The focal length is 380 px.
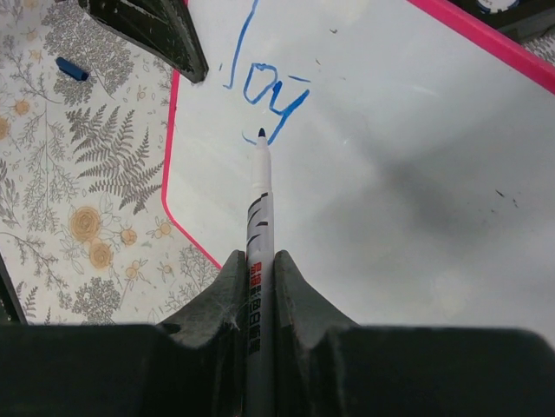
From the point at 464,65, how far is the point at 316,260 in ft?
0.52

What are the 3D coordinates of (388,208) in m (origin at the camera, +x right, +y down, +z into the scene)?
(0.060, 0.000, 0.205)

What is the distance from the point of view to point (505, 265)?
181mm

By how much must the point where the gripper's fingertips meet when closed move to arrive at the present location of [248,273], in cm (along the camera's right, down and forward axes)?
(-0.3, 0.0, -3.2)

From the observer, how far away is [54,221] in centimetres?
42.0

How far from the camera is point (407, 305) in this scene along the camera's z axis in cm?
23.2

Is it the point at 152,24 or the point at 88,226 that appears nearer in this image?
the point at 152,24

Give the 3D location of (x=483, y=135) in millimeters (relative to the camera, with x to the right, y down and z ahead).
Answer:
(85, -30, 158)

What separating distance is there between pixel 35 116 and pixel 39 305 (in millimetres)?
225

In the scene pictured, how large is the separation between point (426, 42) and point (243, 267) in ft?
0.38

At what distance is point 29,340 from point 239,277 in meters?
0.08

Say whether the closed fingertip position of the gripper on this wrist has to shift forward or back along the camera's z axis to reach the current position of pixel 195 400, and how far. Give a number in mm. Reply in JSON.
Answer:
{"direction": "back", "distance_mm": 110}

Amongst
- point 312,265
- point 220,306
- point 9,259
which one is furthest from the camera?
point 9,259

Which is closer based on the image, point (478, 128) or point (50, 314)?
point (478, 128)

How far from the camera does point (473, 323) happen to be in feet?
0.68

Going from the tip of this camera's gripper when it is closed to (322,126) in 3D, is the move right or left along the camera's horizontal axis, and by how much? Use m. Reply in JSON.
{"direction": "right", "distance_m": 0.031}

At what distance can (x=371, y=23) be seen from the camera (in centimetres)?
16.3

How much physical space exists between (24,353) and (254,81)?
205 millimetres

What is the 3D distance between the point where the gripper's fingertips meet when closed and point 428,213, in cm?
9.5

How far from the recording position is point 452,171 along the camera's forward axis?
6.83 inches

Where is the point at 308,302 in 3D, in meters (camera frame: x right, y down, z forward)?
(0.007, 0.023, 0.090)

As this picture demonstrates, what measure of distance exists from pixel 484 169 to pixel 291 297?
118 millimetres

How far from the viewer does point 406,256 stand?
214mm

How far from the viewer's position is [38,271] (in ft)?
1.36

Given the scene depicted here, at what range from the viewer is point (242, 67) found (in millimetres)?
217

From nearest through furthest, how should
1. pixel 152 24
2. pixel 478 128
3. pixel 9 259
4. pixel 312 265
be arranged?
pixel 478 128 < pixel 152 24 < pixel 312 265 < pixel 9 259

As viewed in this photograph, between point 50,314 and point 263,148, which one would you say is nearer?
point 263,148
